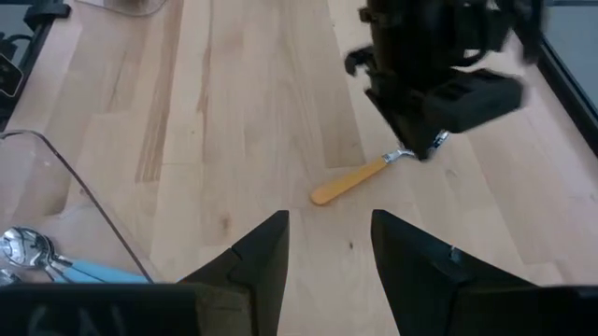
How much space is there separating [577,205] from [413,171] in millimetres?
193

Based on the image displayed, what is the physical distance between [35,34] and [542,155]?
2.337 ft

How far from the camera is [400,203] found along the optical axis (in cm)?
33.5

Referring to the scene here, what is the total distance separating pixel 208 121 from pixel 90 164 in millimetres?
139

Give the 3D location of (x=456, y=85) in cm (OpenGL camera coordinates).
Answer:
(10.4, 5.7, -20.0)

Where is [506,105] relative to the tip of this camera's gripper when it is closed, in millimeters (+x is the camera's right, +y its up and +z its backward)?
(124, 61, -86)

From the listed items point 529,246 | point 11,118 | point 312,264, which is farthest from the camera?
point 11,118

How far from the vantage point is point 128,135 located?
0.356 metres

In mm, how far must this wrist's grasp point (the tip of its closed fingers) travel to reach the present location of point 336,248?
209

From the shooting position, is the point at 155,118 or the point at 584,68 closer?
the point at 155,118

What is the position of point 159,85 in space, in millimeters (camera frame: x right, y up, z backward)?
(-186, 112, -396)

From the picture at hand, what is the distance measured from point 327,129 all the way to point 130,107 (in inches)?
9.79

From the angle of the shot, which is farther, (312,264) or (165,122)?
(165,122)

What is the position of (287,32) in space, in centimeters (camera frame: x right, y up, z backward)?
(-2.1, 21.2, -46.1)

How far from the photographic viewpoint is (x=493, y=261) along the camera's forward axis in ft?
1.014

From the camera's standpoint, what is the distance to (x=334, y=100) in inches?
15.80

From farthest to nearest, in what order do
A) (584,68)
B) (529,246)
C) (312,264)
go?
(584,68) → (529,246) → (312,264)

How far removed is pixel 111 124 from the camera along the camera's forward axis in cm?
36.3

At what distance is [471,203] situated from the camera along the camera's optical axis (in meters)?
0.340

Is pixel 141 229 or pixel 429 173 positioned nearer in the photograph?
pixel 141 229

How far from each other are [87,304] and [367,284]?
0.946ft

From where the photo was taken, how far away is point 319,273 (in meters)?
0.295

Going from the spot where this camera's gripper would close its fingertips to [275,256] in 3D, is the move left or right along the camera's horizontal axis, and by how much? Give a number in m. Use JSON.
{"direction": "left", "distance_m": 0.017}

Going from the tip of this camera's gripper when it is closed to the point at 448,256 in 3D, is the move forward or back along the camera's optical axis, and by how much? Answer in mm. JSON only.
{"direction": "back", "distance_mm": 40}

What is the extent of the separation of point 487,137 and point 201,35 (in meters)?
0.424

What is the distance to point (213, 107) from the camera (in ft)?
1.257

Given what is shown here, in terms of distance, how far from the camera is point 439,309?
6.4 centimetres
